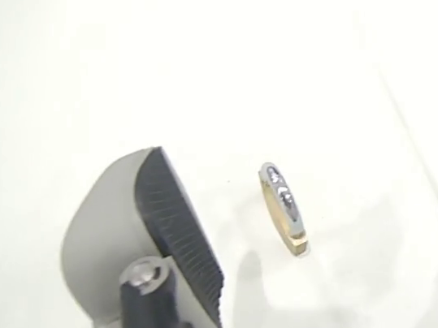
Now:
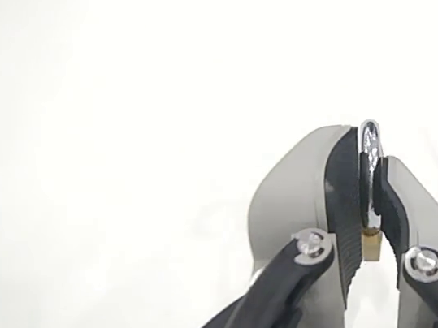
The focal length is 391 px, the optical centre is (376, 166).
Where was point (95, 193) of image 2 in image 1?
[41, 154]
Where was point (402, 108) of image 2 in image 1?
[361, 58]
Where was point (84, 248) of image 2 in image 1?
[34, 211]
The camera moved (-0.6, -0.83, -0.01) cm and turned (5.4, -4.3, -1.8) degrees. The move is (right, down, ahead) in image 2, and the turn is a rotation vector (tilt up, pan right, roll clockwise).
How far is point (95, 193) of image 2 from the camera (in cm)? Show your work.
Same point in image 1: (41, 154)
Lens distortion: too large to triangulate
Depth by eye ~ 22.3 cm
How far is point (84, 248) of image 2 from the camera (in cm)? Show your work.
Same point in image 1: (34, 211)
Lens distortion: too large to triangulate
Depth by eye ~ 20.9 cm
